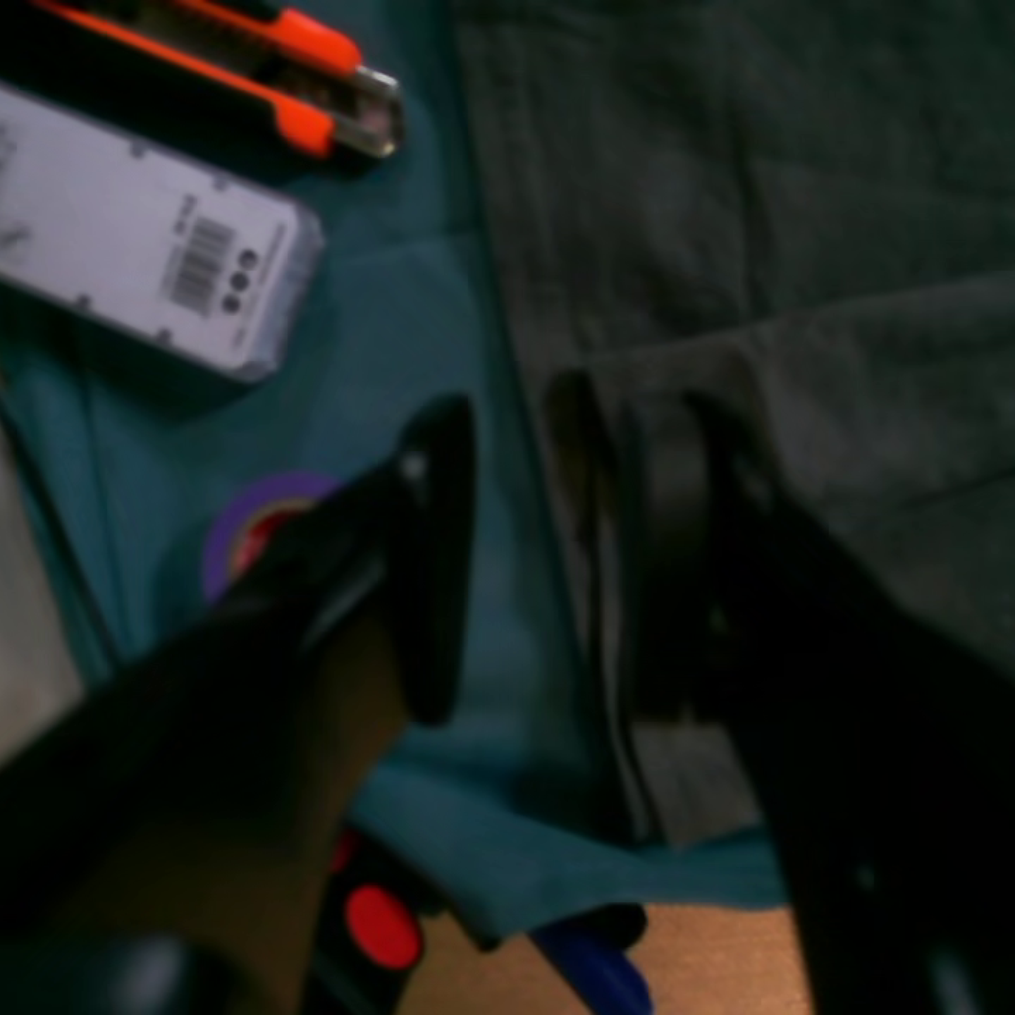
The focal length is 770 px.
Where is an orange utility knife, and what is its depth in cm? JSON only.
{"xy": [220, 65], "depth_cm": 19.9}
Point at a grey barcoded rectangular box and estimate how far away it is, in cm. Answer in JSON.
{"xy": [81, 213], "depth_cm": 19.7}
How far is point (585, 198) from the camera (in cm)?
20.2
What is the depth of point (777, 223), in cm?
19.7
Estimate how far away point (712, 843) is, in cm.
19.9
